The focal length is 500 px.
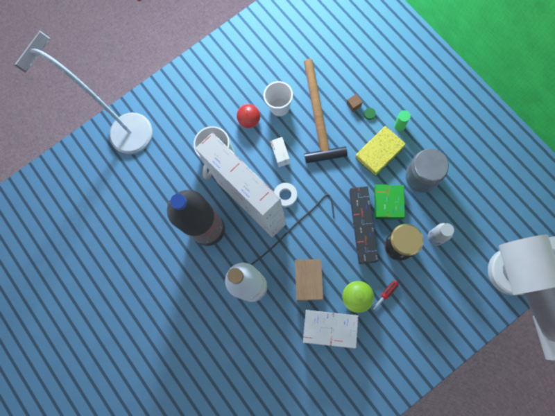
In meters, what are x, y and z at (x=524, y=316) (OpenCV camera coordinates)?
(0.995, 0.437, 2.018)

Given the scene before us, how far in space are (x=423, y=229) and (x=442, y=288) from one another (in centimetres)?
15.4

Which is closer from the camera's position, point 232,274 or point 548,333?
point 232,274

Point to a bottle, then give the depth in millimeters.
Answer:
(440, 234), 1167 millimeters

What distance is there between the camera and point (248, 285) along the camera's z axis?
1.038 metres

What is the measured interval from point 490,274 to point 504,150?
0.331m

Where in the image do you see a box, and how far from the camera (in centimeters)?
(280, 152), 129.0 centimeters

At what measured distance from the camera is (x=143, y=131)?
1.352m

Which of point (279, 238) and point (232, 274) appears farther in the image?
point (279, 238)

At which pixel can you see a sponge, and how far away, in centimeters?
(380, 150), 128.7 centimeters

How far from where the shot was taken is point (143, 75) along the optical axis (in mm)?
2362

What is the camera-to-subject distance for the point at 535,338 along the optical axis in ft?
6.552

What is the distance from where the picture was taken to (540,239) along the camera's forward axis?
2.976 ft

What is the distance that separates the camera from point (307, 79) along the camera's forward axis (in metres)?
1.355

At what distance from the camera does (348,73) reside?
1372 millimetres

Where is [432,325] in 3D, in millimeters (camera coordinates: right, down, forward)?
(375, 284, 1212)

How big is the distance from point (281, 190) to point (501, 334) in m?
1.264

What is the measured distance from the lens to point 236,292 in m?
1.053

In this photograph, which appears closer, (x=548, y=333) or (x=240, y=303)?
(x=548, y=333)

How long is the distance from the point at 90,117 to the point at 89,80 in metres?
0.191
